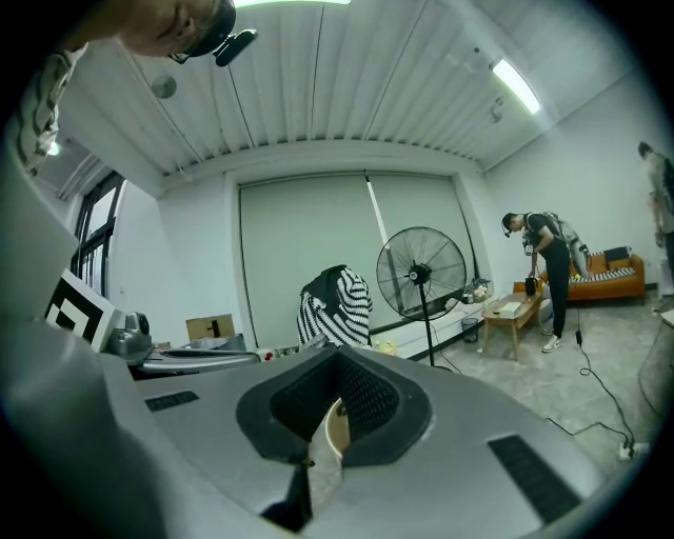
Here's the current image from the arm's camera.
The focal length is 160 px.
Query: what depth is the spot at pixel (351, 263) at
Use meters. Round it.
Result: 1.8 metres.
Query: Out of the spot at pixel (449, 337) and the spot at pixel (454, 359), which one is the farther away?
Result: The spot at pixel (449, 337).
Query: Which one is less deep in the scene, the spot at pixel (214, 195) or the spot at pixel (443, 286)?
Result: The spot at pixel (443, 286).
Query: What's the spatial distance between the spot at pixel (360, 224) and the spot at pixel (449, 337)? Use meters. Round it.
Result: 1.8 metres.
